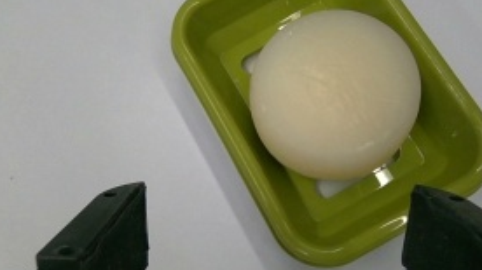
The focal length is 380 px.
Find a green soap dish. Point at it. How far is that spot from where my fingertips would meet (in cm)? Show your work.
Where the fingertips would meet: at (268, 199), depth ≈ 11.2 cm
Green soap dish: at (330, 225), depth ≈ 16.4 cm
Ahead = object depth − fingertip depth = 16.4 − 11.2 = 5.2 cm
Right of the fingertips ≈ 3.1 cm
Down from the fingertips ≈ 1.4 cm
Distance = √(ahead² + right² + down²) = √(5.2² + 3.1² + 1.4²) = 6.2 cm
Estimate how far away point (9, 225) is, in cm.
19.1
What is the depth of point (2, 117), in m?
0.20
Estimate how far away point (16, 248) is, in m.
0.19
